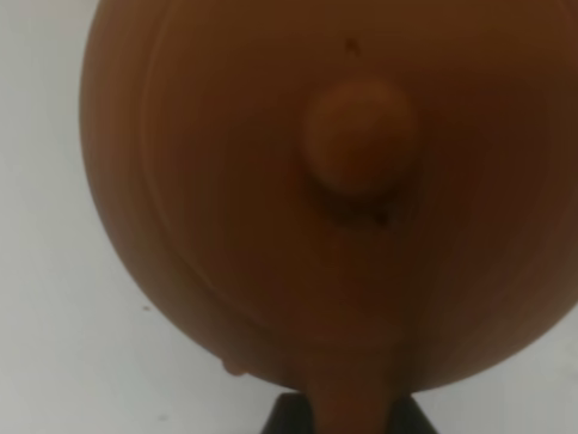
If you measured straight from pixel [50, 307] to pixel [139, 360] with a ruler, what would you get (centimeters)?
4.4
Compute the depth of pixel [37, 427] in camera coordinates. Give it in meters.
0.354
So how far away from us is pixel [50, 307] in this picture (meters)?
0.317
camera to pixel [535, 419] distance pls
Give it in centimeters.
30.6
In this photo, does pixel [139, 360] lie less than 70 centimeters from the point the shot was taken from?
yes
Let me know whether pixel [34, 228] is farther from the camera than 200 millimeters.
yes
